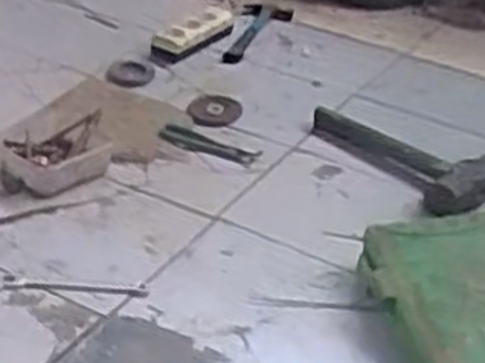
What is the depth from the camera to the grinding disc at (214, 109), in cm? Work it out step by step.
Opposite edges: (186, 111), (242, 111)
Actual size across the view ≈ 9.6 cm
Size in pixels = 242 - 186 = 56 px
Focal length ≈ 950 px
Depth = focal length · actual size / size in pixels = 950 · 9.6 / 56 = 162.9 cm
